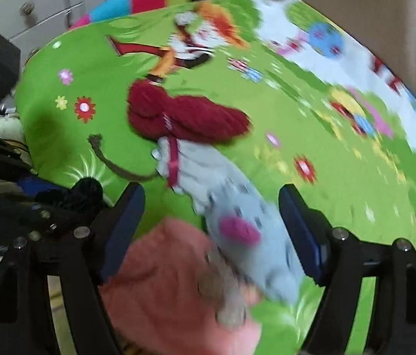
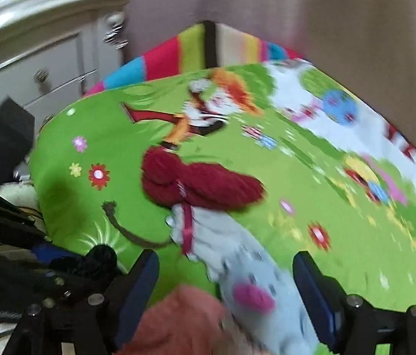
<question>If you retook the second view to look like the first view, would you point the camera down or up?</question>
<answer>down</answer>
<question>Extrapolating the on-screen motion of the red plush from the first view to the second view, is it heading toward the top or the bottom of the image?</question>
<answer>the bottom</answer>
